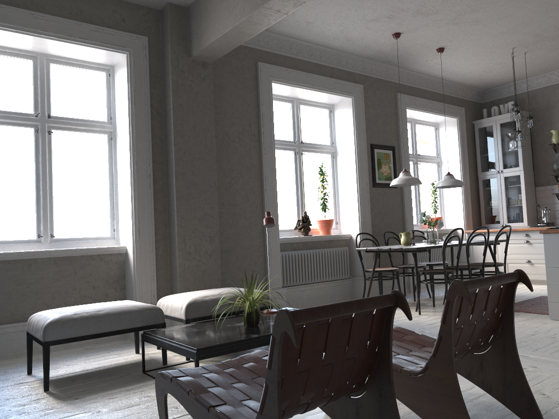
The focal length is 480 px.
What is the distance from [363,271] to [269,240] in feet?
4.49

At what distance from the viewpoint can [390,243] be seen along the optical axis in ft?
22.8

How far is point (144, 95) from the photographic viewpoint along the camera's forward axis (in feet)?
15.6

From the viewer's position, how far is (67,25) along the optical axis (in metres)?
4.36

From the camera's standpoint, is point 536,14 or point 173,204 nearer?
point 173,204

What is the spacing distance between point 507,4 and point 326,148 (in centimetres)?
280

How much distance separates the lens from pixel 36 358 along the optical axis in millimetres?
4075

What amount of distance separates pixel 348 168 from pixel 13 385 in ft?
15.3

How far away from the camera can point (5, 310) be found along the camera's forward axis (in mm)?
4115

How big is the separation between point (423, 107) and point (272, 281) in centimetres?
390

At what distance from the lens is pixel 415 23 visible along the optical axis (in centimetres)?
559

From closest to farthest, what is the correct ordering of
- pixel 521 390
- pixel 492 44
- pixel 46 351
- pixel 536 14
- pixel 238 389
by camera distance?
pixel 238 389, pixel 521 390, pixel 46 351, pixel 536 14, pixel 492 44

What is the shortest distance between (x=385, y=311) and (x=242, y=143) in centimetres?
405

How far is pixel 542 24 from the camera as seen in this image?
582cm

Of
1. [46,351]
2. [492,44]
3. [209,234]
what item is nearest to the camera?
[46,351]

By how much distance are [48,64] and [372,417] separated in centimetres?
447

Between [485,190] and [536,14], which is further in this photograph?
[485,190]

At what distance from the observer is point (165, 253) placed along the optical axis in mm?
4817

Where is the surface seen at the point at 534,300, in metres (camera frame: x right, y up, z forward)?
(2.79, -1.08, 5.76)

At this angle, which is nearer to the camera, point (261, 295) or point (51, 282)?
point (261, 295)

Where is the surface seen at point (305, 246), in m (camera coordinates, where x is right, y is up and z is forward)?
(0.06, -0.47, 6.22)

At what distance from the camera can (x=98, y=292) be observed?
15.1ft

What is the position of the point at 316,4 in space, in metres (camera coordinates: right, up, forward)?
(0.17, 2.13, 5.01)
